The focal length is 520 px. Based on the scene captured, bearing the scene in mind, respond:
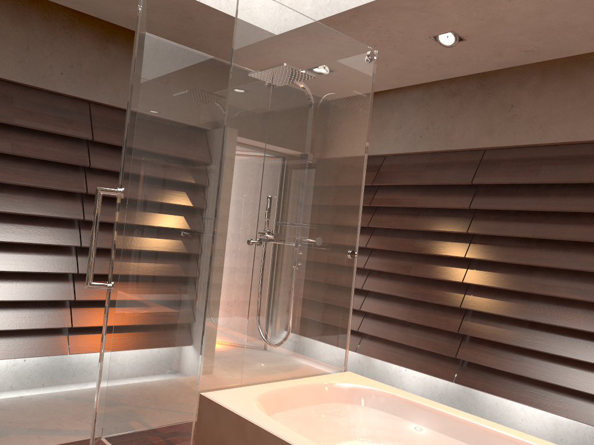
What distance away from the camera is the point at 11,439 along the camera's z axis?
8.63 feet

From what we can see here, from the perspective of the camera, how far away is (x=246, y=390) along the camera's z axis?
219 cm

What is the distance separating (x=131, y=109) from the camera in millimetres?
2029

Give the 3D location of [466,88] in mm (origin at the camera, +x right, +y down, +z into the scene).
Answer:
(1355, -1069, 4131)

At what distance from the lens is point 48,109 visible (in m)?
3.52

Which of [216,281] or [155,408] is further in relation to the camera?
[155,408]

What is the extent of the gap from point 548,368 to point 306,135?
7.73 feet

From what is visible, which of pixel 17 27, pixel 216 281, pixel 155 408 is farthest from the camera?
pixel 17 27

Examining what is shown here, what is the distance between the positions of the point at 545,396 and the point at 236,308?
7.88 feet

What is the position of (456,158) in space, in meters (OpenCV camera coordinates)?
(1.29, -0.52, 4.19)

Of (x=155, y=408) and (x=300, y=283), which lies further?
(x=155, y=408)

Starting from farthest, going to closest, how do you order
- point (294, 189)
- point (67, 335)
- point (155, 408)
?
point (67, 335)
point (155, 408)
point (294, 189)

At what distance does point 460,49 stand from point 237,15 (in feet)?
5.99

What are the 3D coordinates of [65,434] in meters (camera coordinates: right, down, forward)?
(-1.24, 1.13, 2.76)

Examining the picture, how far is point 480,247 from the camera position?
388 centimetres

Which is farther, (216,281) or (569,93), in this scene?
(569,93)

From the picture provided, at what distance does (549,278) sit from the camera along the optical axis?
11.5ft

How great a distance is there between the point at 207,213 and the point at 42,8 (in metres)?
1.84

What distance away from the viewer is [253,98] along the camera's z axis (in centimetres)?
223

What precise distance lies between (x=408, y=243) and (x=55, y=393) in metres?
2.86

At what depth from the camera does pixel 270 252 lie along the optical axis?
233 cm

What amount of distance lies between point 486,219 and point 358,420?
86.9 inches

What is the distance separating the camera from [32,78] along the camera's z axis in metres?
3.44
